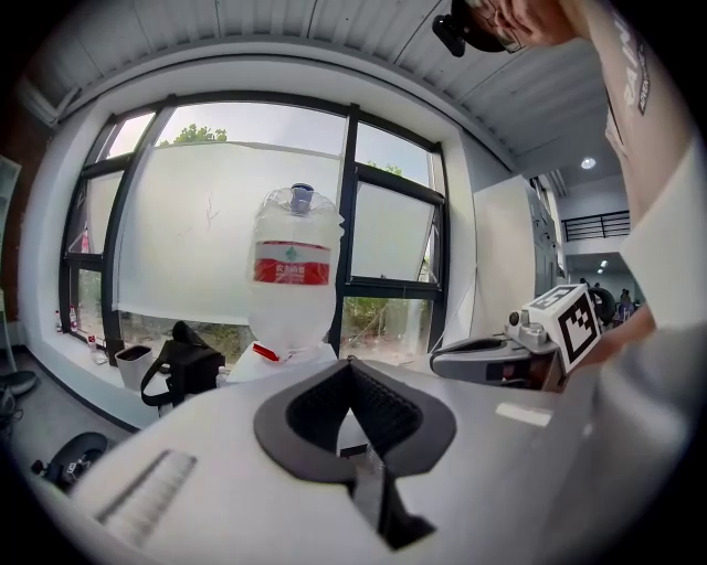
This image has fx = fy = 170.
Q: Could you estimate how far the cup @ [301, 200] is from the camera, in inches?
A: 15in
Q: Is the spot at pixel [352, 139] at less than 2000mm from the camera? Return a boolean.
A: true
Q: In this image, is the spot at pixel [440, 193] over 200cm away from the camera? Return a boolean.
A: false
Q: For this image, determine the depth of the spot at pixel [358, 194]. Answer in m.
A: 1.16m
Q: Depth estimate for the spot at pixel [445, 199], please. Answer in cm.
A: 133cm
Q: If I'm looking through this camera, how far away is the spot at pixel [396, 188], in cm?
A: 120cm
